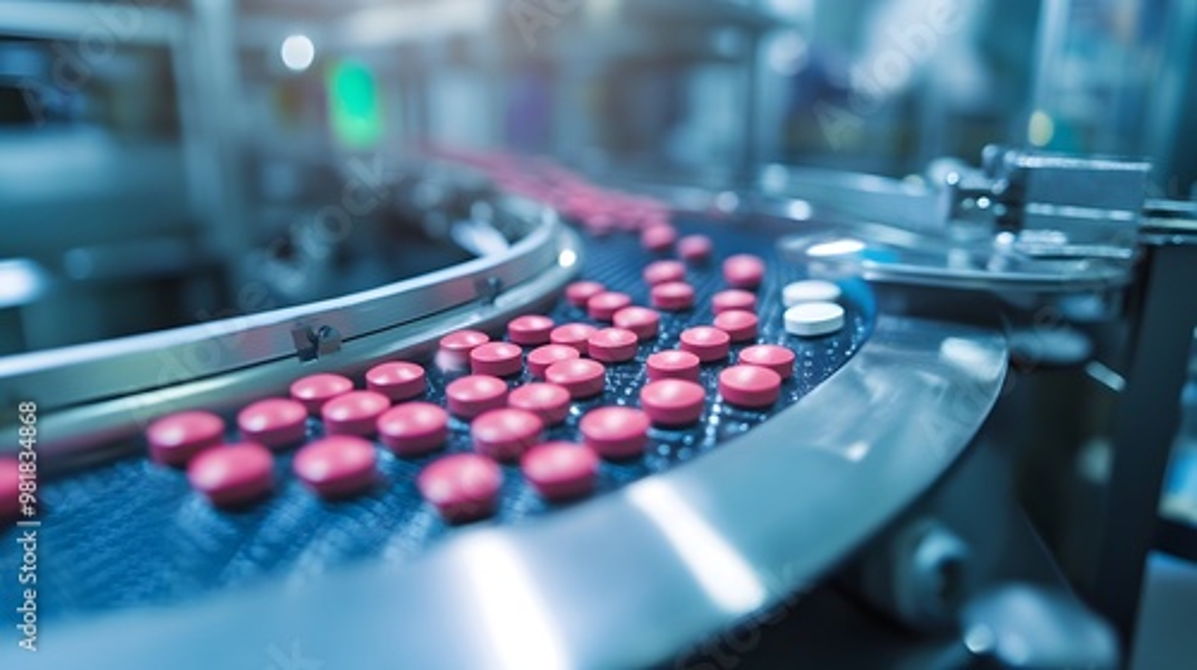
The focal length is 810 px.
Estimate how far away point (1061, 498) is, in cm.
23.9
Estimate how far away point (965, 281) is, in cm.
12.8
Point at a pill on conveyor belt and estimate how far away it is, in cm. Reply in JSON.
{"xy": [233, 474], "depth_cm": 9.6}
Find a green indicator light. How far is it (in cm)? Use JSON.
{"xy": [355, 104], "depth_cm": 43.6}
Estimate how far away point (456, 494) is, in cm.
9.3
